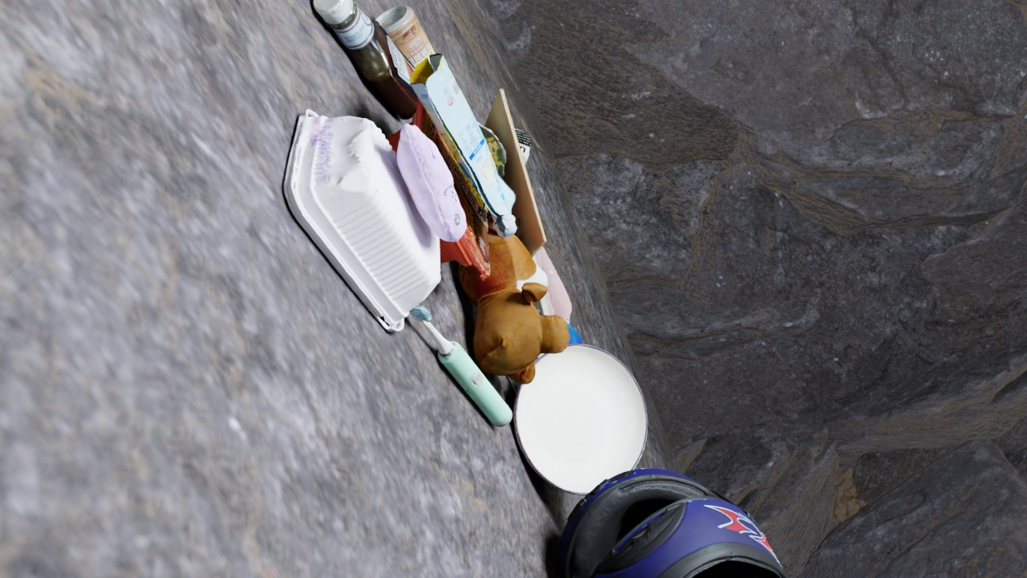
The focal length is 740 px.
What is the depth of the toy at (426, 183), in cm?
63.1
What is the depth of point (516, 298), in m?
0.823
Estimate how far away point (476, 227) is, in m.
0.758
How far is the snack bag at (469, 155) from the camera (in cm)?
75.9
